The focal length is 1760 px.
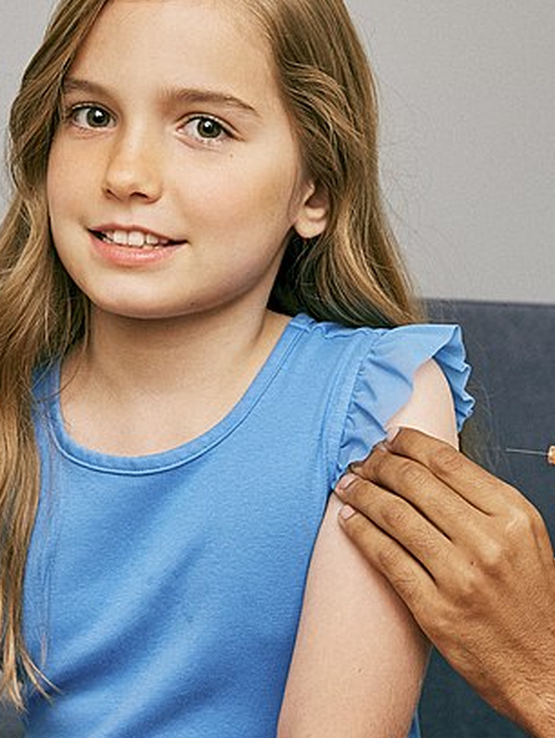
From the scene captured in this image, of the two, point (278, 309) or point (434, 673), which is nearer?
point (278, 309)

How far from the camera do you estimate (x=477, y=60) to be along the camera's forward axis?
9.45 feet

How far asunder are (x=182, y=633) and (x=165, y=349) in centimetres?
22

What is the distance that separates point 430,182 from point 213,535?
5.23 ft

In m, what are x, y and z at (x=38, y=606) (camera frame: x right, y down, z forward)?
(-0.19, 0.19, 1.38)

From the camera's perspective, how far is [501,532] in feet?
3.86

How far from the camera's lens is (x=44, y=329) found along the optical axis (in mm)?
1455

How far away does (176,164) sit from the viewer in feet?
4.21

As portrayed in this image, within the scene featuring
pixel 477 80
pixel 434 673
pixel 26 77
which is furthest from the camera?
pixel 477 80

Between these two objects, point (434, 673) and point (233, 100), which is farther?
point (434, 673)

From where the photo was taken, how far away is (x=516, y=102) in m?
2.92

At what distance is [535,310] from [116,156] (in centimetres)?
106

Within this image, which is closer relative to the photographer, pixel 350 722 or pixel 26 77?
pixel 350 722

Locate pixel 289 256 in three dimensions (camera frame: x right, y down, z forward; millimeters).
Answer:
(10, -95, 1500)

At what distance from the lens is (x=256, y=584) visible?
4.36 feet

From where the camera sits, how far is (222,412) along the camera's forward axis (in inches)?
54.6

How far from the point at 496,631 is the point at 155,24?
1.67 ft

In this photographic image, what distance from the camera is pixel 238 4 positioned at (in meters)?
1.33

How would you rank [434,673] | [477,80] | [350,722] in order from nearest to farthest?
[350,722], [434,673], [477,80]

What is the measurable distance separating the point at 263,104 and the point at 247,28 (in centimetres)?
6

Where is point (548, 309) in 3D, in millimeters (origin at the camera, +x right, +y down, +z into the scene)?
(347, -76, 2259)

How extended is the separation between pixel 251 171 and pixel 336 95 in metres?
0.11

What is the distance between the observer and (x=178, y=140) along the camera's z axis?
4.26 feet
